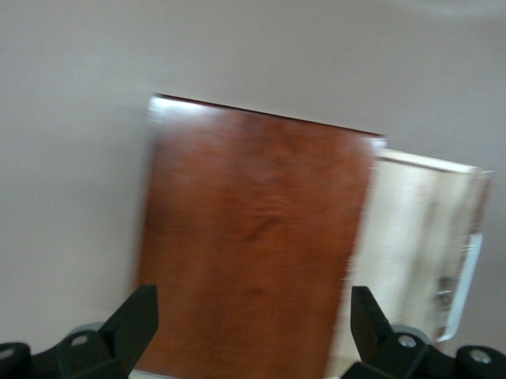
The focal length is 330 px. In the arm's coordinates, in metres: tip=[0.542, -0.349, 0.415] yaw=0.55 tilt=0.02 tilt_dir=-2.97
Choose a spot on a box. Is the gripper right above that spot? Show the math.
Box: pixel (255, 226)
Spot straight below the gripper: (270, 218)
Gap right in the picture ≈ -0.017 m
Gap up in the picture ≈ -0.009 m
Picture right, in the arm's axes = (cos(yaw), sin(yaw)) = (cos(0.55), sin(0.55)) = (0.853, 0.523)
Picture up, in the arm's axes = (-sin(yaw), cos(yaw)) = (-0.523, 0.853)
Move = gap right × picture right + gap up × picture up = -0.017 × (0.853, 0.523) + (-0.009) × (-0.523, 0.853) = (-0.010, -0.017) m
Goal = tip + move = (0.542, -0.349) + (-0.010, -0.017) = (0.532, -0.366) m
Length of the move = √((-0.010)² + (-0.017)²) = 0.01972 m
Lined up (within 0.02 m)? 0.01972 < 0.02, so yes
